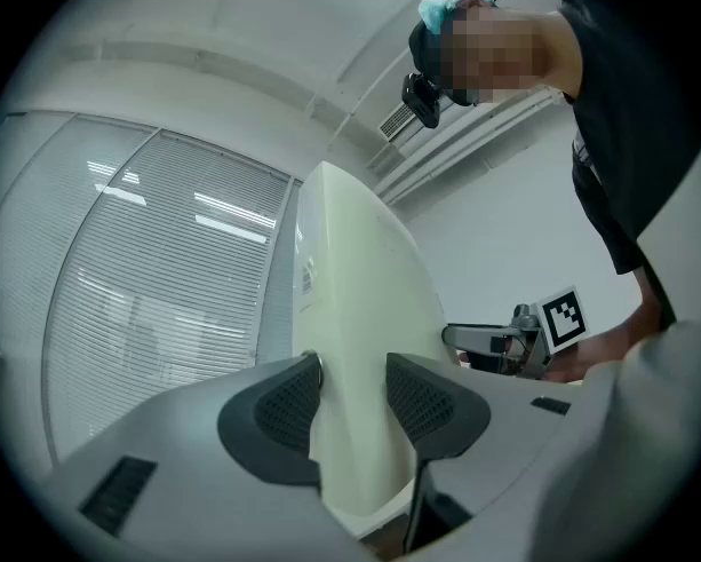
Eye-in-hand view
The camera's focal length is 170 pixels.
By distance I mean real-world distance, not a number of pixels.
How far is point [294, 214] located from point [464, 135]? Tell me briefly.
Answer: roughly 182.4 cm
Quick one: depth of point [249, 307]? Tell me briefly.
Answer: Looks like 81.3 cm.
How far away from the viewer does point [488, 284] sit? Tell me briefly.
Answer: I'd say 116.9 cm.
